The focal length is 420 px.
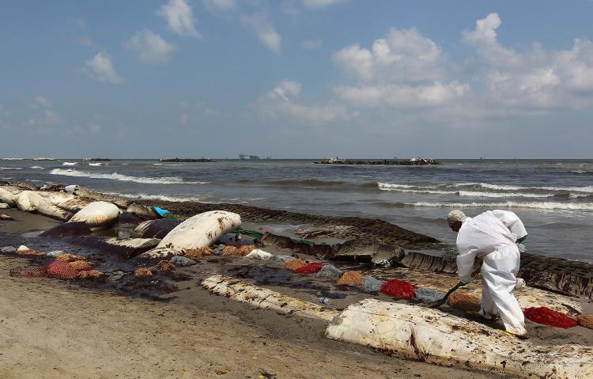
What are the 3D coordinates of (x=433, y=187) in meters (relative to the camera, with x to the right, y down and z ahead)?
(9.20, -0.16, 28.16)

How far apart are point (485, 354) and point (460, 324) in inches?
17.2

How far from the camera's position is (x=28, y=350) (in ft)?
11.4

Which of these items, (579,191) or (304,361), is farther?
(579,191)

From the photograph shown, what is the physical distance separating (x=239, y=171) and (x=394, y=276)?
153ft

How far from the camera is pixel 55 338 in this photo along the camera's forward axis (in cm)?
379

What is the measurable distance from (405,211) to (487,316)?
38.1 ft

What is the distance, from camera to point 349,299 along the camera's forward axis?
5.87m

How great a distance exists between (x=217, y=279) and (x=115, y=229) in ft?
22.3

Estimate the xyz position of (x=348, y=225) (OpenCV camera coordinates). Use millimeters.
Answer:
(1514, 1063, 12273)

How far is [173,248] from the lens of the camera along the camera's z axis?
27.5ft

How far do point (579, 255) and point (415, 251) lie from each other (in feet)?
11.3

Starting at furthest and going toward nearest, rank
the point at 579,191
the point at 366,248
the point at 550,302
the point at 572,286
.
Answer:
the point at 579,191 → the point at 366,248 → the point at 572,286 → the point at 550,302

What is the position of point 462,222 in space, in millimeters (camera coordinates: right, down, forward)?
(1935, 386, 4883)

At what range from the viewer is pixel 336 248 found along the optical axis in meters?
8.75

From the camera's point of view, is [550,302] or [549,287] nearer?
[550,302]

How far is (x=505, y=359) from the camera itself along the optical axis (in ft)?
12.6

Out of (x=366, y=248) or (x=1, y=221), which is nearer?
(x=366, y=248)

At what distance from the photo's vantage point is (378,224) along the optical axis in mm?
12086

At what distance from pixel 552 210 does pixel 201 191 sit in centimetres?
1802

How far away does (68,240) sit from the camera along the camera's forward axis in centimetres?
970

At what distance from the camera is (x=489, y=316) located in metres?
4.96

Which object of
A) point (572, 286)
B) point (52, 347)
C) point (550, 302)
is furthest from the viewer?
point (572, 286)
